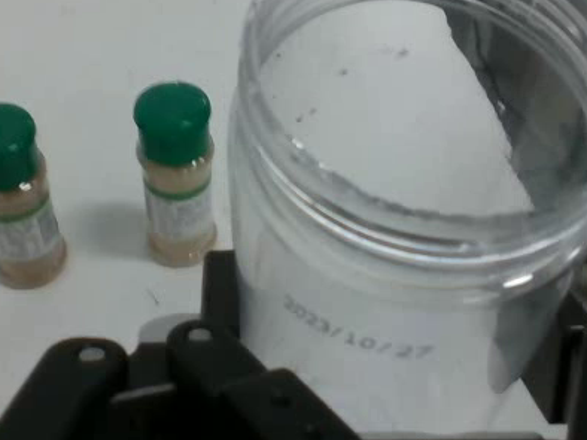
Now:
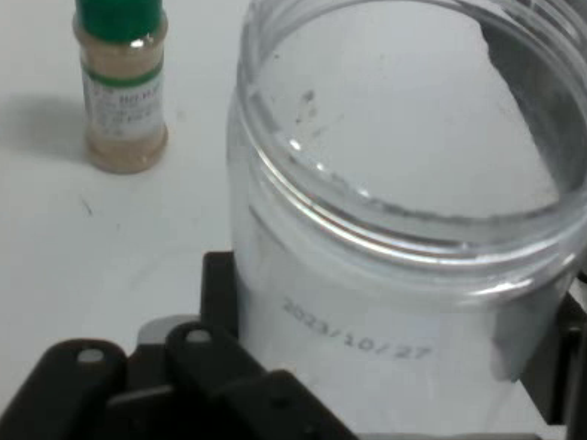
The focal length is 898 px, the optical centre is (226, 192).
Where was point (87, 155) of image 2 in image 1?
[150, 254]
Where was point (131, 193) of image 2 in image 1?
[190, 283]
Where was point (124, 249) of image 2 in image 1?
hidden
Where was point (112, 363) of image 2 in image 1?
on the gripper
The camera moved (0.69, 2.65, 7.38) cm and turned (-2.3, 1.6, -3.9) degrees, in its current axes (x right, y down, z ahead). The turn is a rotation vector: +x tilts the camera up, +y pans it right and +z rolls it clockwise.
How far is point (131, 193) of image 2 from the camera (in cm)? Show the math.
Match in image 1: (190, 283)
Lens distortion: small
Without the rotation = (190, 283) rotated by (2.3, -1.6, 3.9) degrees = (160, 243)
Shift in y = 243 - 193 = 50 px
Pixels from centre = 243 - 192 = 51 px
Depth = (focal length * move down - pixels from centre * move ahead) / shift = (898 * 2.65 - 51 * 7.38) / 50 = (2379.7 - 376.38) / 50 = 2003.32 / 50 = 40.1 cm
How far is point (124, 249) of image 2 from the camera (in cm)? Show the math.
Match in image 1: hidden, so can't triangulate
Estimated depth: about 37.7 cm
